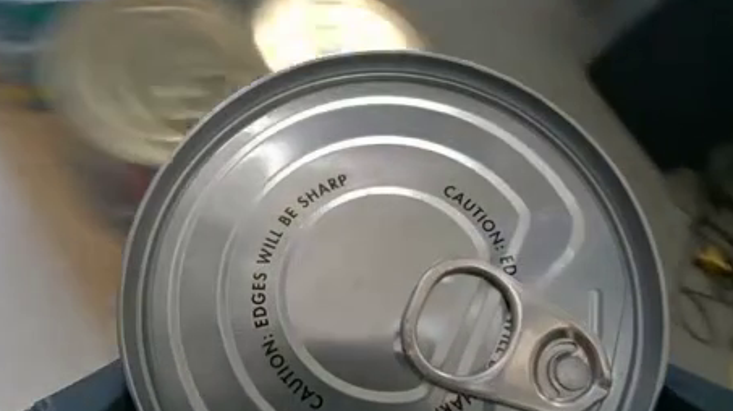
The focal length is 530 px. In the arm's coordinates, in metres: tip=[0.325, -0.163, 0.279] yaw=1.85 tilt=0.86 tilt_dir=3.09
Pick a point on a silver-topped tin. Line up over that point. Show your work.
Silver-topped tin: pixel (389, 306)
Going straight down, the gripper lands at: (391, 364)
Error right in the picture ≈ -0.016 m
Error up in the picture ≈ -0.003 m
Picture right, in the arm's axes = (cos(yaw), sin(yaw)) = (cos(1.85), sin(1.85)) = (-0.276, 0.961)
Picture up, in the arm's axes = (-sin(yaw), cos(yaw)) = (-0.961, -0.276)
Move = error right × picture right + error up × picture up = -0.016 × (-0.276, 0.961) + (-0.003) × (-0.961, -0.276) = (0.007, -0.015) m
New position = tip + move = (0.325, -0.163) + (0.007, -0.015) = (0.332, -0.178) m
Distance to move = √(0.007² + (-0.015)²) = 0.017 m
Lined up before moving (within 0.02 m)? 0.017 < 0.02, so yes
